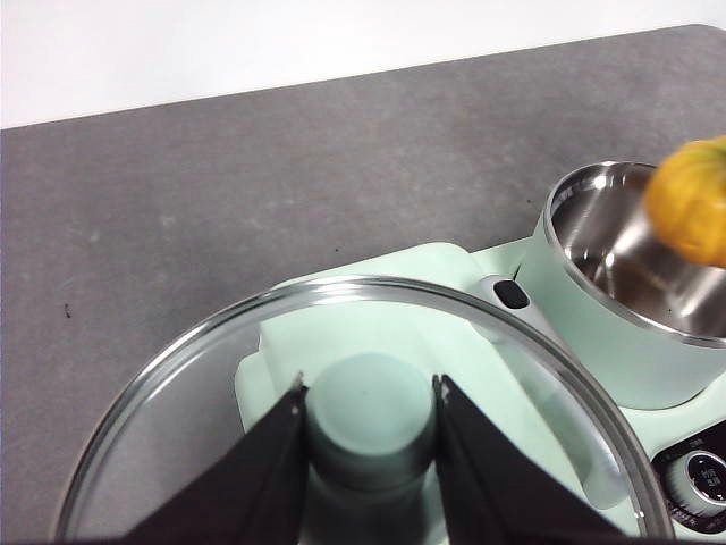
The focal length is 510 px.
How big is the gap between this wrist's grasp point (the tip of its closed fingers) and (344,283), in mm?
70

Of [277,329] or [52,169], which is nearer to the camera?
[277,329]

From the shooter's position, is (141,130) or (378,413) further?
(141,130)

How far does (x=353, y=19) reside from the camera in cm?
64.6

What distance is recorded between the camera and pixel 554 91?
28.14 inches

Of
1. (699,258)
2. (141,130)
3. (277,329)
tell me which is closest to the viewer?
(277,329)

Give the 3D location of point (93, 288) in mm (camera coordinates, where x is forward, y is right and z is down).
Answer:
(444, -238, 14)

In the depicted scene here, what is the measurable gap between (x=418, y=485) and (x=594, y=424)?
76 mm

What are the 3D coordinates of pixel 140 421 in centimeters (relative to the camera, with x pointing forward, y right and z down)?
(15.3, -6.8, 4.4)

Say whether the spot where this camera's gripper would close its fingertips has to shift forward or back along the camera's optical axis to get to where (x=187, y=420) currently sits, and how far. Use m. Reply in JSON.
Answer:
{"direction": "forward", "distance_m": 0.036}

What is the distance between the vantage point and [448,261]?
1.241 feet

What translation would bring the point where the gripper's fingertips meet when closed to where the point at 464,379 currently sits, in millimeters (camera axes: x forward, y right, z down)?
(63, 33, 9)

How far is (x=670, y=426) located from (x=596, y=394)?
23.5cm

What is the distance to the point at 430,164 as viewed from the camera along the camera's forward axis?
0.591m

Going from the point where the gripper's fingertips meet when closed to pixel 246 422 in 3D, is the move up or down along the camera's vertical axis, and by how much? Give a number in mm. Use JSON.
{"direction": "down", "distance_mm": 19}

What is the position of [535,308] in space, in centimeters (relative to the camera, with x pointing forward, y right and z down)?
(31.2, 9.9, 2.1)

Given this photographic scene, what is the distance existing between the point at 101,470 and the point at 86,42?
0.545 metres

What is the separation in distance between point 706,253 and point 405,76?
508 mm

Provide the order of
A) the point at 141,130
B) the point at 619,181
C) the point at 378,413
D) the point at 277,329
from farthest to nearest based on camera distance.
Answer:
the point at 141,130, the point at 619,181, the point at 277,329, the point at 378,413

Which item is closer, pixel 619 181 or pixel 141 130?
pixel 619 181

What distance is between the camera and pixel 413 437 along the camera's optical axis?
105 mm

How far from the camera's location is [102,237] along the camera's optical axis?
1.581ft

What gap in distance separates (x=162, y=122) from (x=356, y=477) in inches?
23.46

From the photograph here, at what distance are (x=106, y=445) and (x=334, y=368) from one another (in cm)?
7.7

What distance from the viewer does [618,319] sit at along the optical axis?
303 millimetres

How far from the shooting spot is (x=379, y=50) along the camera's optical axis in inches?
27.25

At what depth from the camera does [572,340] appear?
336mm
